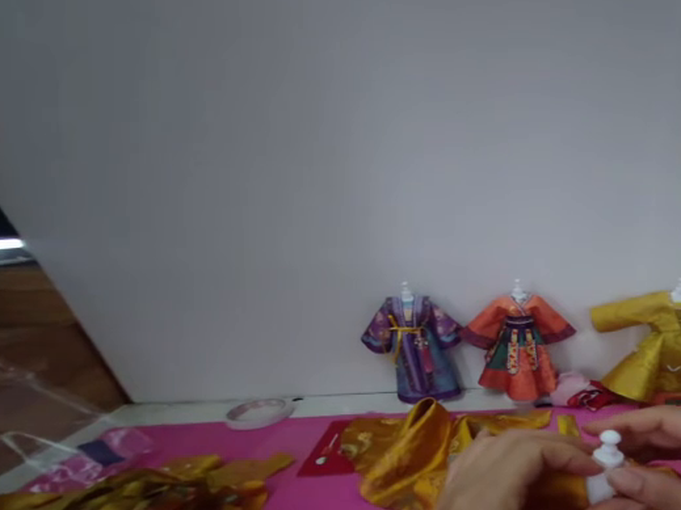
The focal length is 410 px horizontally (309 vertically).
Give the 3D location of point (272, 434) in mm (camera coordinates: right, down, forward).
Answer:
(-110, 339, 625)

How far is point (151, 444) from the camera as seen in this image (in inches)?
25.43

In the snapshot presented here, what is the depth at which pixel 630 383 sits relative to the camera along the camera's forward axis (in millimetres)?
462

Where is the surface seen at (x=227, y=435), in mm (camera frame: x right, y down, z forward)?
(-169, 342, 644)

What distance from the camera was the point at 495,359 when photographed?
0.614m

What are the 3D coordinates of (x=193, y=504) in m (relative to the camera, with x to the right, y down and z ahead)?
(-0.160, 0.341, 0.454)

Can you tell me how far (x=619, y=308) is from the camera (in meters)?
0.517

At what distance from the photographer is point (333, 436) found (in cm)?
58.3

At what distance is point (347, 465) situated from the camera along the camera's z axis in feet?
1.621

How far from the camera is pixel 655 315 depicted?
0.475 meters

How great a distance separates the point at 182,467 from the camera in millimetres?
576

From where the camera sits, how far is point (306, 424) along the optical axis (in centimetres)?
63.9
